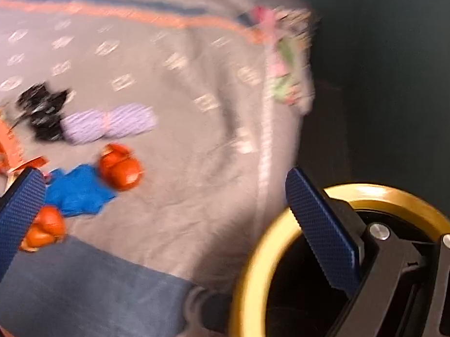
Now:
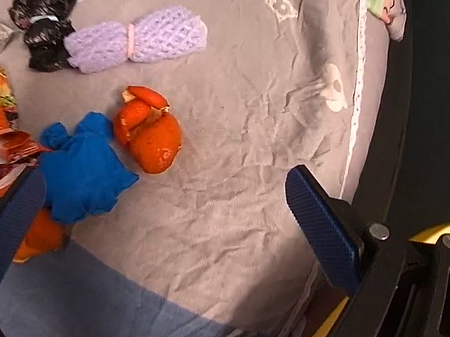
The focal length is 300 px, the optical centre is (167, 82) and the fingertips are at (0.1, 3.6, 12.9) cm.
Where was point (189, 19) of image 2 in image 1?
[144, 109]
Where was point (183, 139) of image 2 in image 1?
[143, 174]
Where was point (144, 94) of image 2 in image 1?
[116, 148]
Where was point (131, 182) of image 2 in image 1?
[111, 198]
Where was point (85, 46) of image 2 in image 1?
[75, 124]
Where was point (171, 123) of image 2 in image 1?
[136, 162]
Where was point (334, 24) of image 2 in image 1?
[243, 107]
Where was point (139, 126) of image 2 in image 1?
[114, 165]
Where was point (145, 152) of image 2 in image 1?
[119, 177]
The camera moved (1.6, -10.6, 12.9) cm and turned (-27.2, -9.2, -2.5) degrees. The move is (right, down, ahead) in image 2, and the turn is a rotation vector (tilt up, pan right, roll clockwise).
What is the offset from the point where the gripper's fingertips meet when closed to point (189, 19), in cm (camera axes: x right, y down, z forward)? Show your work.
In image 1: (144, 109)
Lens distortion: small
With the camera's turn undone = (144, 109) rotated by (27.2, 9.2, 2.5) degrees = (195, -40)
Shift in y = -40 − 19 = -59 px
Pixels from centre = -40 − 82 = -122 px
Depth = (focal length × move down − pixels from centre × move ahead) / shift = (300 × (-10.6) − (-122) × 12.9) / (-59) = (-3180 − (-1573.8)) / (-59) = -1606.2 / (-59) = 27.2 cm
Right of the camera ≈ 2.1 cm
Down from the camera ≈ -5.9 cm
Offset = (right, down, depth) − fingertips = (2.1, -5.9, 27.2) − (0.1, 3.6, 12.9) = (2.0, -9.5, 14.3) cm
Would the fingertips close on that exact spot? no
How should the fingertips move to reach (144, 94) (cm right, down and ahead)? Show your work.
In image 1: (116, 148)
Lens distortion: small
With the camera's turn undone = (116, 148) rotated by (27.2, 9.2, 2.5) degrees = (166, 1)
Shift in y = 1 − 94 = -93 px
Pixels from centre = 1 − 82 = -81 px
Depth = (focal length × move down − pixels from centre × move ahead) / shift = (300 × (-10.6) − (-81) × 12.9) / (-93) = (-3180 − (-1044.9)) / (-93) = -2135.1 / (-93) = 23.0 cm
Right of the camera = (x − centre x) × depth / focal length = (144 − 167) × 23.0 / 300 = -1.8 cm
Down from the camera = (y − centre y) × depth / focal length = (94 − 82) × 23.0 / 300 = 0.9 cm
Offset = (right, down, depth) − fingertips = (-1.8, 0.9, 23.0) − (0.1, 3.6, 12.9) = (-1.9, -2.7, 10.1) cm
Would the fingertips close on that exact spot? no
